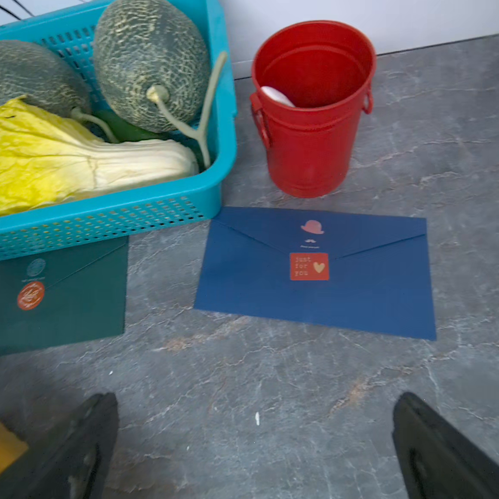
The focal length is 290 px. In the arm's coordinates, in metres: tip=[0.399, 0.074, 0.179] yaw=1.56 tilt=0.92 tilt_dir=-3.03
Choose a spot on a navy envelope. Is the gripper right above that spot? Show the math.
Navy envelope: pixel (314, 277)
Spot straight below the gripper: (287, 398)
Gap right in the picture ~ 0.030 m
Gap up in the picture ~ 0.098 m
Picture right, in the arm's axes = (cos(yaw), sin(yaw)) = (cos(1.56), sin(1.56)) = (0.011, 1.000)
Picture up, in the arm's axes = (-sin(yaw), cos(yaw)) = (-1.000, 0.011)
Move = gap right * picture right + gap up * picture up = 0.030 * (0.011, 1.000) + 0.098 * (-1.000, 0.011) = (-0.098, 0.031) m
Target = tip + move = (0.399, 0.074) + (-0.098, 0.031) = (0.301, 0.105) m
Length of the move = sqrt((-0.098)**2 + 0.031**2) = 0.103 m
Lined up (within 0.02 m)? 0.103 >= 0.02, so no
